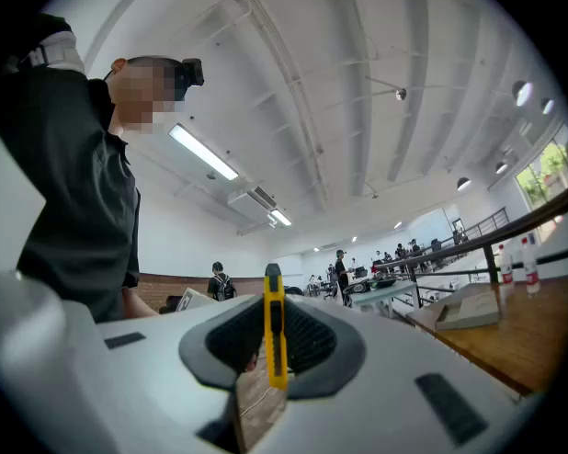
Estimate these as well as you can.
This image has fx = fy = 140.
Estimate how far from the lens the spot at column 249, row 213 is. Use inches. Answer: 131.6 inches.
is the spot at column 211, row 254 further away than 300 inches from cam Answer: No.
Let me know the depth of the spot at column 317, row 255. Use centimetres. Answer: 597.5 centimetres.
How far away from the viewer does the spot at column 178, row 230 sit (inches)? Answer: 100.0 inches.
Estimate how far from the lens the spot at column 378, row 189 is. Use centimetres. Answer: 452.2 centimetres.
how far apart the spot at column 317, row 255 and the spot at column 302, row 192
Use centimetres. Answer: 311.2 centimetres.
